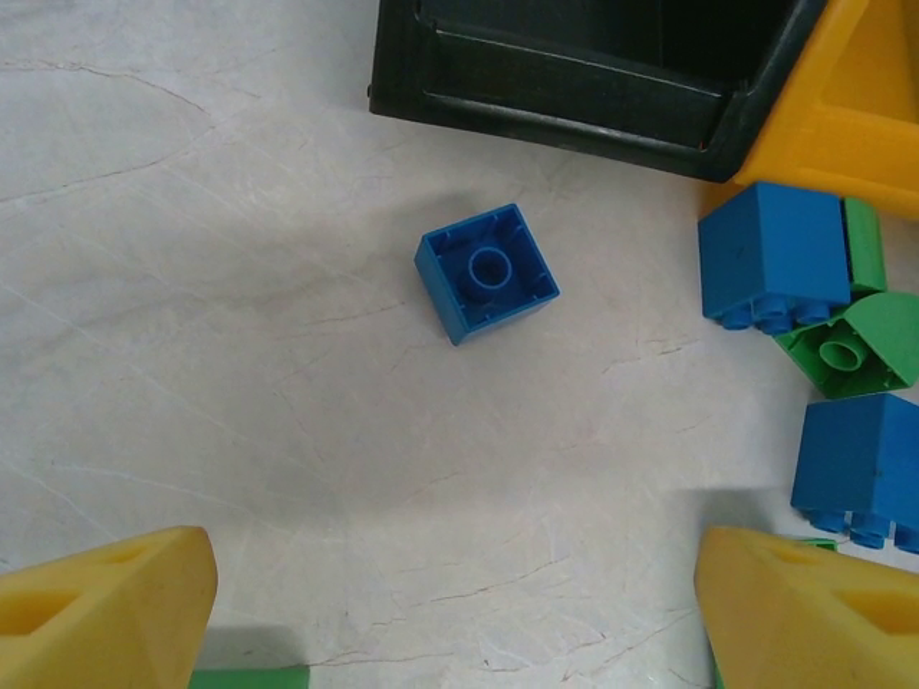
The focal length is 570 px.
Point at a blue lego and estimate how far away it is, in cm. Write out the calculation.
Pixel: (486, 276)
Opposite edges: (429, 295), (536, 246)
Apparent span = sqrt((536 - 429)**2 + (295 - 246)**2) = 118 px
Physical span ~ 3.6 cm
Depth = focal length * physical span / apparent span = 570 * 3.6 / 118 = 17.4 cm
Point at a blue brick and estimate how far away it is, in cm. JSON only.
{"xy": [856, 480], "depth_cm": 17.3}
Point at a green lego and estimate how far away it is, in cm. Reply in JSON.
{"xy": [863, 352], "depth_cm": 18.5}
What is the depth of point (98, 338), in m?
0.161
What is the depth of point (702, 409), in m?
0.195
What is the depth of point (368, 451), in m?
0.169
